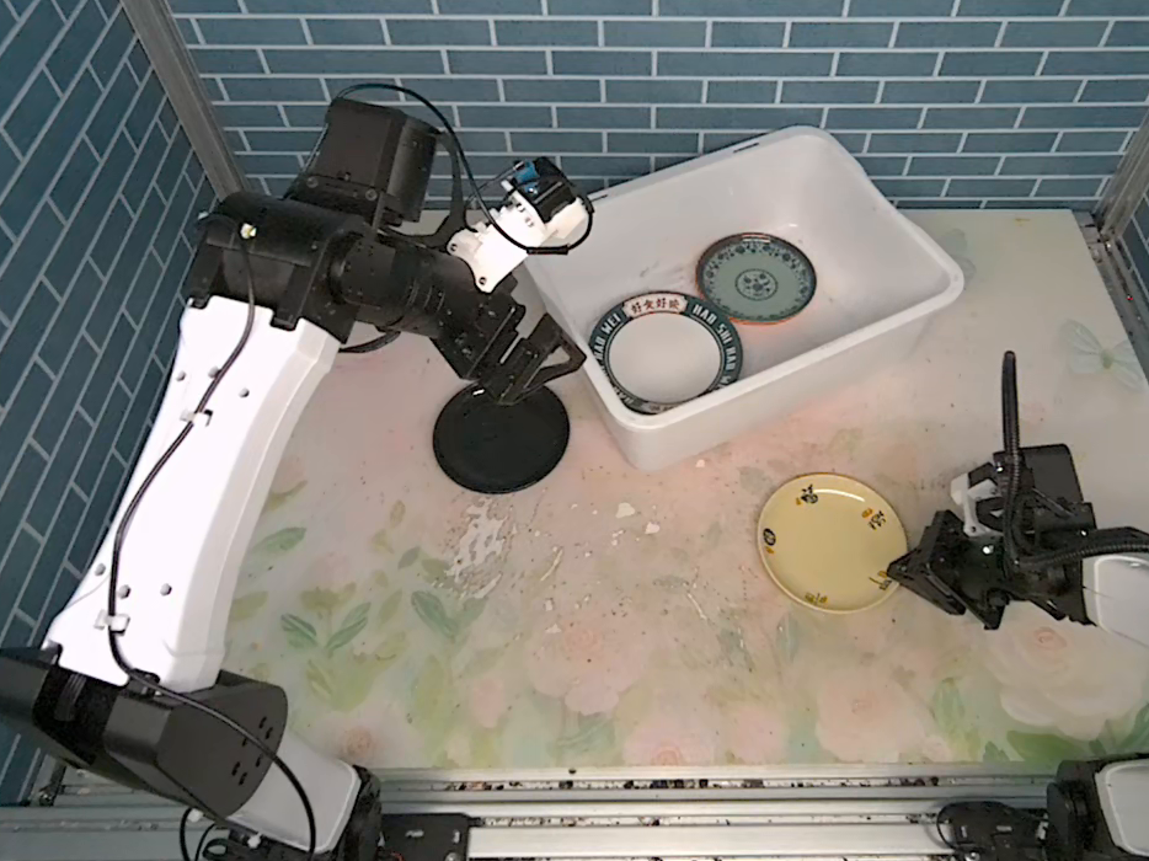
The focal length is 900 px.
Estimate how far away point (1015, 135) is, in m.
1.175
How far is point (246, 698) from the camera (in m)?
0.445
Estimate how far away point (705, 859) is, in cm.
76.2
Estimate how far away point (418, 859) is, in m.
0.744
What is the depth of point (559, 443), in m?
0.991
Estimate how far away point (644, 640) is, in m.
0.875
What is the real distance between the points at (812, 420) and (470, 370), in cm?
53.7
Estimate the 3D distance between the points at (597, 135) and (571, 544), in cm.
52.4
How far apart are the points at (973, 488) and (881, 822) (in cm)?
30.7
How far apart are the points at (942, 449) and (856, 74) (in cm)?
45.5
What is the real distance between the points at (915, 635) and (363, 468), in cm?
60.1
